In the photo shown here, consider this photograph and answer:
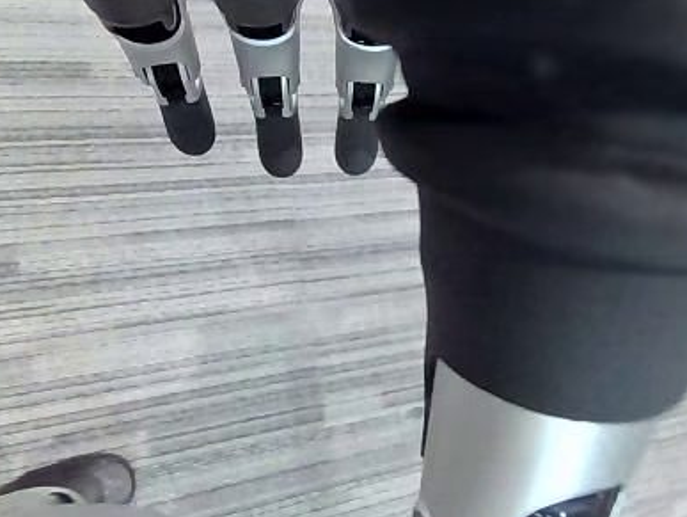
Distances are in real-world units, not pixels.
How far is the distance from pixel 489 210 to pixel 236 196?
0.564 metres

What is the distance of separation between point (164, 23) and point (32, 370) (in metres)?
0.508

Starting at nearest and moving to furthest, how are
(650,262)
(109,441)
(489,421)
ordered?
(650,262) → (489,421) → (109,441)

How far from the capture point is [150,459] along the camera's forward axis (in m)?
0.550

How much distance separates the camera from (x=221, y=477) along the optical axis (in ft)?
1.853

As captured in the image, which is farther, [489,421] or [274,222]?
[274,222]

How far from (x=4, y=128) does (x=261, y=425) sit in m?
0.397

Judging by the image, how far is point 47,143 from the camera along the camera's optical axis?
56.0cm

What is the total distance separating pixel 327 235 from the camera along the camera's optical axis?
62.9 centimetres

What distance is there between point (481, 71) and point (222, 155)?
0.580 m

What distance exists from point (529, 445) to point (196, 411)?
0.540 m

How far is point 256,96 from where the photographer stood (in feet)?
0.538

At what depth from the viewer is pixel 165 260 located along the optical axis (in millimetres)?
576

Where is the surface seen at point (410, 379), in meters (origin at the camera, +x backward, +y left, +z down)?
(-0.634, -0.080, 0.143)

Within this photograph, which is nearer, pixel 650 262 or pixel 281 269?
pixel 650 262

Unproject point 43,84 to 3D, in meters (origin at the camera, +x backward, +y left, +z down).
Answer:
(-0.566, 0.308, -0.180)

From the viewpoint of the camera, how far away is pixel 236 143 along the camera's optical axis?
0.613 m

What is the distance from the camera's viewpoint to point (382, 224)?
0.650 meters

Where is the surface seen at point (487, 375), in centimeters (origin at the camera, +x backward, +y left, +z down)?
(-7.1, -1.9, 1.6)

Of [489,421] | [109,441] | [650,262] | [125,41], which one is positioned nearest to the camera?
[650,262]

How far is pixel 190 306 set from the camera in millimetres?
578

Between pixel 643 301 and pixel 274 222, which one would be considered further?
pixel 274 222

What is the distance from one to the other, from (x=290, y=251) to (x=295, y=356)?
11.7 cm
